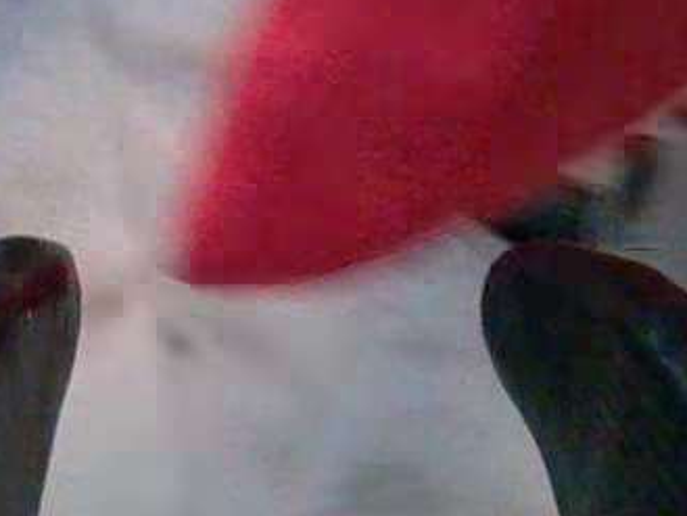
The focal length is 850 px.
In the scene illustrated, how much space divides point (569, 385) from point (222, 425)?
0.673 meters

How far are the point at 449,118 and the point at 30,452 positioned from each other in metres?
0.057

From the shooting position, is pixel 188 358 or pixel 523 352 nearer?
pixel 523 352

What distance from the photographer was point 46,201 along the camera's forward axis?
0.774 metres

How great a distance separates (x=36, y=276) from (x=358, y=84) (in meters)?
0.042

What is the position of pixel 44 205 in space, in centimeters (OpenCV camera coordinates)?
(-28.3, -4.9, 77.4)

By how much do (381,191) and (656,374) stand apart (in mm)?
38

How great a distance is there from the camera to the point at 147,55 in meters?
0.778

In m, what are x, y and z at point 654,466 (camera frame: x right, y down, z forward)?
(0.025, 0.017, 0.073)

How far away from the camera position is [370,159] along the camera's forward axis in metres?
0.099

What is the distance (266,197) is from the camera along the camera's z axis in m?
0.101

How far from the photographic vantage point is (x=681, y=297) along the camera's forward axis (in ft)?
0.262

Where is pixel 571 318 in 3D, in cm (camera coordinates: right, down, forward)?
(2.2, 0.6, 8.6)

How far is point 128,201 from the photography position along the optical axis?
76.1 centimetres

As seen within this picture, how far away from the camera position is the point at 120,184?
2.510 ft

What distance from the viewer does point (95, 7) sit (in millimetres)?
786

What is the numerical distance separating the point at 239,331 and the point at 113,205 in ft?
0.546

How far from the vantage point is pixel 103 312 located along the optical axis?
2.480 ft

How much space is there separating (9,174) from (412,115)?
2.496 feet
